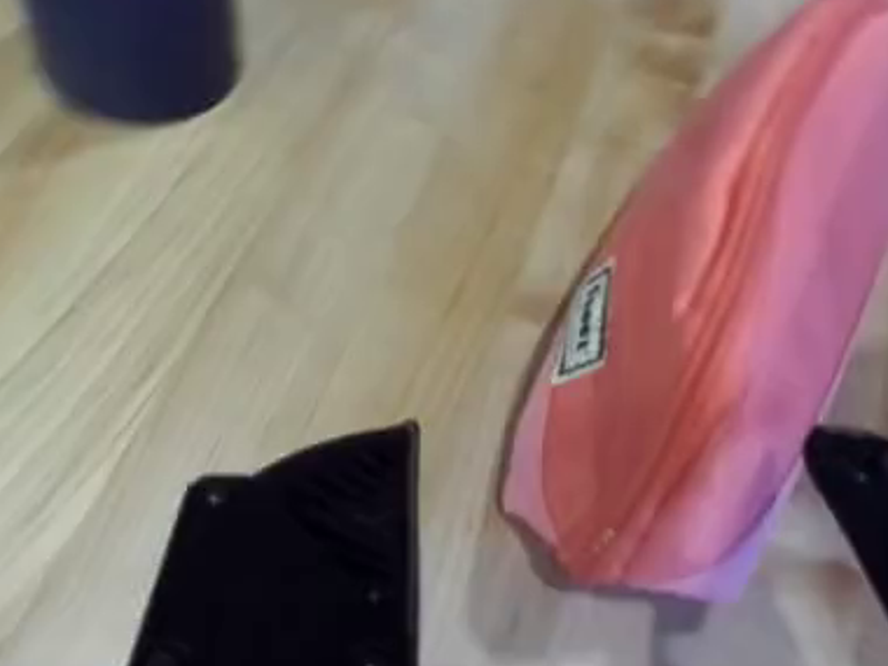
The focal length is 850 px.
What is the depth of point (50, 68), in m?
0.30
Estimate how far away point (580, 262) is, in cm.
31.3
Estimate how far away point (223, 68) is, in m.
0.32
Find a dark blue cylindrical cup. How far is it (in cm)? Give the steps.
Position in the image: (132, 5)
Edge pixels: (33, 35), (232, 35)
Apparent size = 232 − 33 = 199 px
Physical size ≈ 6.6 cm
Depth = focal length × physical size ÷ apparent size = 850 × 6.6 ÷ 199 = 28.2 cm
